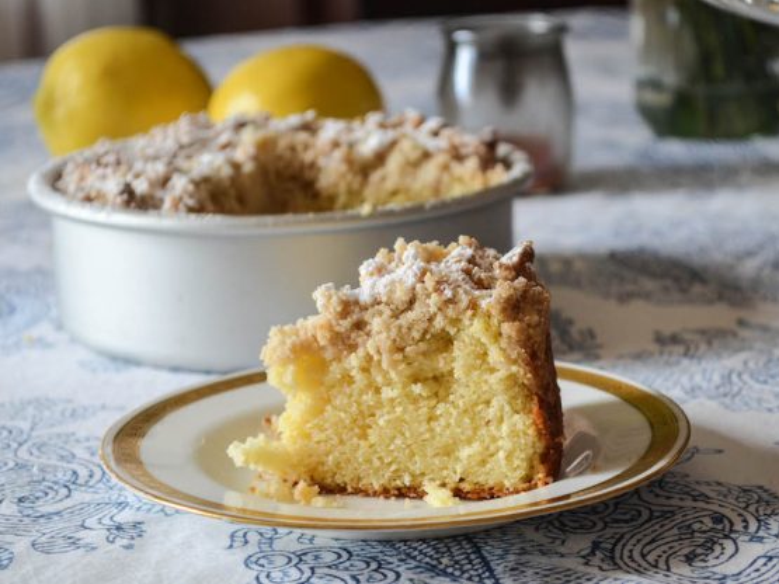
Distance of the whole crumb cake in pan at pixel (287, 166) from camera < 80 inches? Yes or no?

yes

Distance of the glass jar at pixel (511, 86) from camera < 20 inches? Yes or no?

no

Distance of the white plate at pixel (239, 405) from camera < 50 inches? Yes or no?

yes

